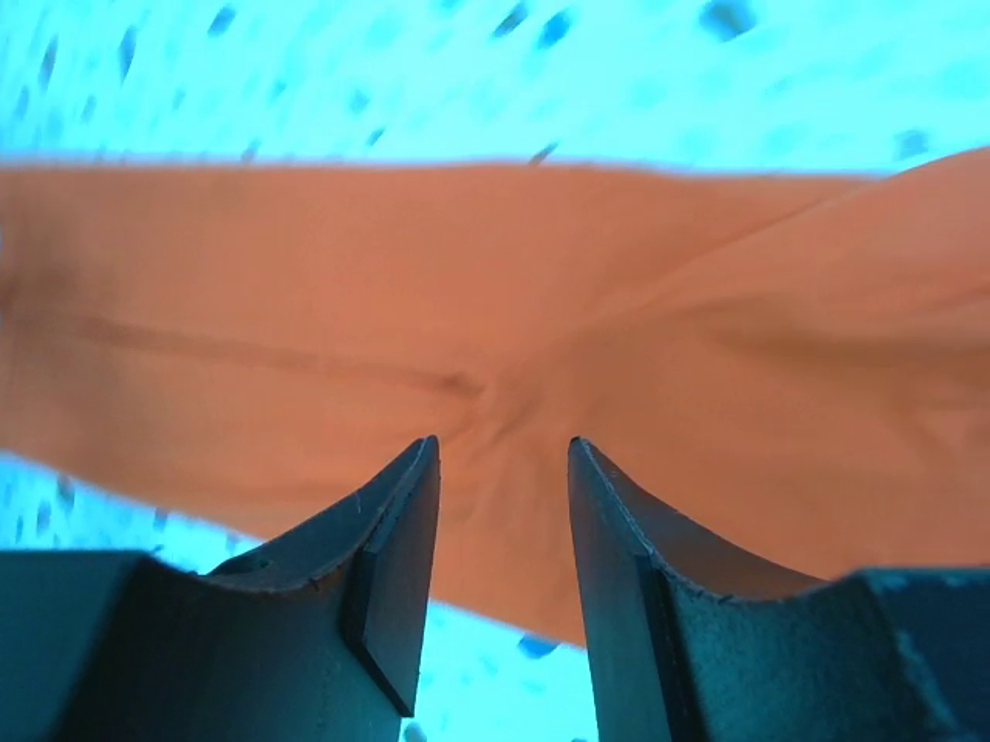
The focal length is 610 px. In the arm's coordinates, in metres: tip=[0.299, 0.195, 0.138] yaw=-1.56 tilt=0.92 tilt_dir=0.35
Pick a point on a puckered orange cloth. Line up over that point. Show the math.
Puckered orange cloth: pixel (311, 342)
Going straight down, the gripper lands at: (620, 415)
Error right in the picture ≈ -0.166 m
Error up in the picture ≈ 0.035 m
Picture right, in the arm's axes = (cos(yaw), sin(yaw)) = (cos(-1.56), sin(-1.56)) = (0.011, -1.000)
Picture up, in the arm's axes = (-sin(yaw), cos(yaw)) = (1.000, 0.011)
Move = error right × picture right + error up × picture up = -0.166 × (0.011, -1.000) + 0.035 × (1.000, 0.011) = (0.033, 0.166) m
Goal = tip + move = (0.299, 0.195) + (0.033, 0.166) = (0.332, 0.361) m
Length of the move = √(0.033² + 0.166²) = 0.169 m
Already lined up (within 0.02 m)? 0.169 ≥ 0.02, so no
